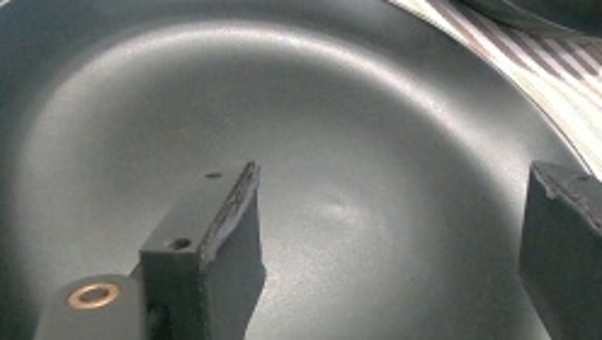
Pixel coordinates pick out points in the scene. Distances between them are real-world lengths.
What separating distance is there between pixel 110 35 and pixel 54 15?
17mm

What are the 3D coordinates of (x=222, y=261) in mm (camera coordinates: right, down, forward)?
(-12, 14, 82)

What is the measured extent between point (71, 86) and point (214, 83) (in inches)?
1.79

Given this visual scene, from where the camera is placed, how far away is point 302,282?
0.149 metres

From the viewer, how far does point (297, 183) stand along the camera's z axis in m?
0.173

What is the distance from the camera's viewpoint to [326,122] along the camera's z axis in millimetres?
195

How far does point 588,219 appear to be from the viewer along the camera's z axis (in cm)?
8.0

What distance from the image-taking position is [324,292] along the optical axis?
0.150 meters

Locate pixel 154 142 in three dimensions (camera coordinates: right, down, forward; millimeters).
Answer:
(-43, -8, 164)

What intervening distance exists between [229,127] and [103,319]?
11.5cm

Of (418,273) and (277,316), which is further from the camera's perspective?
(418,273)

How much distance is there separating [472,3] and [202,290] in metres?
0.295

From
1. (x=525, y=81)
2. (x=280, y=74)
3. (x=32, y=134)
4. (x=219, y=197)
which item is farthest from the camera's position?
(x=525, y=81)

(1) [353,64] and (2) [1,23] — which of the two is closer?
(2) [1,23]

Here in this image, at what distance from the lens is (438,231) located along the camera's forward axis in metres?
0.179

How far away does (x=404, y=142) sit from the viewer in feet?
0.665

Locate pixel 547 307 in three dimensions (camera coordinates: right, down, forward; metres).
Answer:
(0.046, 0.026, 0.093)

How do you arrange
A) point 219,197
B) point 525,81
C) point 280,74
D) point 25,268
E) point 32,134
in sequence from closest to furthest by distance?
point 219,197 < point 25,268 < point 32,134 < point 280,74 < point 525,81

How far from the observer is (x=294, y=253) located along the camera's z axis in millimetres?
155

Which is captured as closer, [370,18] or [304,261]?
[304,261]

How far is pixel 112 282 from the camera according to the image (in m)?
0.076

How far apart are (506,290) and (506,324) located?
0.047ft
